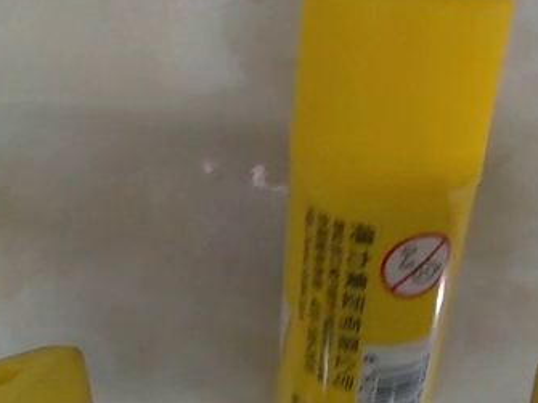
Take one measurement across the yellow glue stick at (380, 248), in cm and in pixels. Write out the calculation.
Actual size ≈ 2.3 cm
Edge pixels: (288, 240), (457, 256)
Apparent size = √((457 − 288)² + (256 − 240)²) = 170 px
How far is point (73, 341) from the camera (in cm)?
11.8
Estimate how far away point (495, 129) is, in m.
0.098
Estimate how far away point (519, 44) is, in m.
0.092
